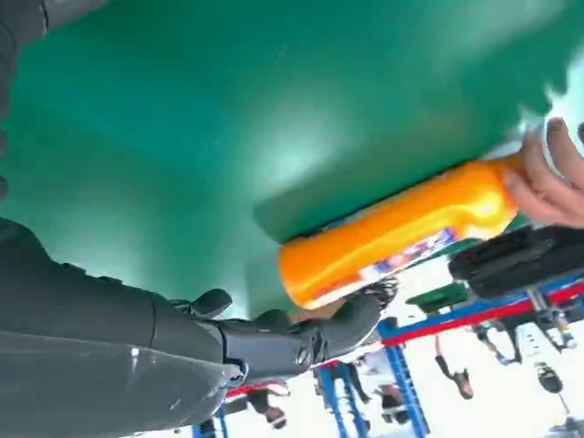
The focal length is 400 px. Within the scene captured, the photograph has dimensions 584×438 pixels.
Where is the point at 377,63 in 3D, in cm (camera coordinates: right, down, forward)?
(4.8, -8.8, 22.6)

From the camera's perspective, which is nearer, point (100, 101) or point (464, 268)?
point (100, 101)

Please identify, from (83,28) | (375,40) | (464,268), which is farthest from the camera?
(464,268)

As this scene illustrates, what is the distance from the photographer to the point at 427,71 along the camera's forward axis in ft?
0.811

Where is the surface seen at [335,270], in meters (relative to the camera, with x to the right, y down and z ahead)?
(0.044, 0.053, 0.409)

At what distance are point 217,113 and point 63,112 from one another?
7.8 cm

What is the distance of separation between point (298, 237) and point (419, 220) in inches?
5.14

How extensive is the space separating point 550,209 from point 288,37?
11.89 inches

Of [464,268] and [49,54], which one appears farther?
[464,268]

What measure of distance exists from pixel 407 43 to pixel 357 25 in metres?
0.038

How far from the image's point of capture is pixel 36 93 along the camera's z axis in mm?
173

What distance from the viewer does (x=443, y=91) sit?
274 millimetres

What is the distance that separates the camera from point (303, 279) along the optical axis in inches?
16.35

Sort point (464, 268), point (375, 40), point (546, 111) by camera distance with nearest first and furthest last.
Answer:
1. point (375, 40)
2. point (546, 111)
3. point (464, 268)

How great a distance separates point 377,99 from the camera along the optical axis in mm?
257

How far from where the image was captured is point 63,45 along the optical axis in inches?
6.16

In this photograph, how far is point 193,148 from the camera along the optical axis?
0.247m

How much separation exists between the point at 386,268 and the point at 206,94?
0.930 ft

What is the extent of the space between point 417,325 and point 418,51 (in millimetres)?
2306

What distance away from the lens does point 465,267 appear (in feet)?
2.673

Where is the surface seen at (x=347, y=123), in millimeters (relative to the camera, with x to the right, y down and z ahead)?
(38, -66, 273)

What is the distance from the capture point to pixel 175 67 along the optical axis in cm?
18.5
